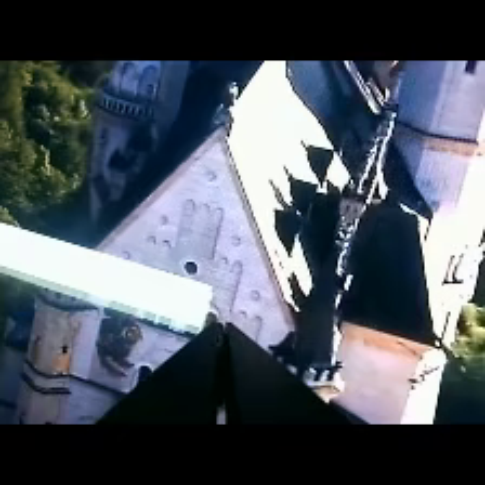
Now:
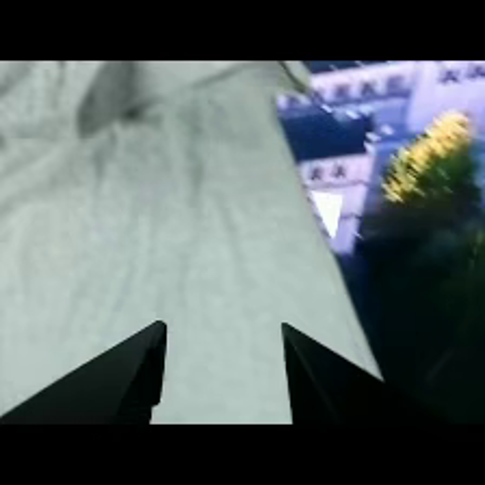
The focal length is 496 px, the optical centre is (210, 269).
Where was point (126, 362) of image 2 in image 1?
on the gripper
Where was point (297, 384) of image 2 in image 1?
on the gripper
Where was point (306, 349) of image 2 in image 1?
on the gripper
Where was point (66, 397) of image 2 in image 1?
on the gripper
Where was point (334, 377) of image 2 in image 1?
on the gripper
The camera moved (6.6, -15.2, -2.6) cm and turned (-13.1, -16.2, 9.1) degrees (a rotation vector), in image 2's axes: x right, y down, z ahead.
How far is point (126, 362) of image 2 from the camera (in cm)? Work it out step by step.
In image 1: it moves with the camera, so can't triangulate
Estimated depth ≈ 15.0 cm
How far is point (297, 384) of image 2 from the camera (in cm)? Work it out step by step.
In image 1: it moves with the camera, so can't triangulate
Estimated depth ≈ 17.0 cm
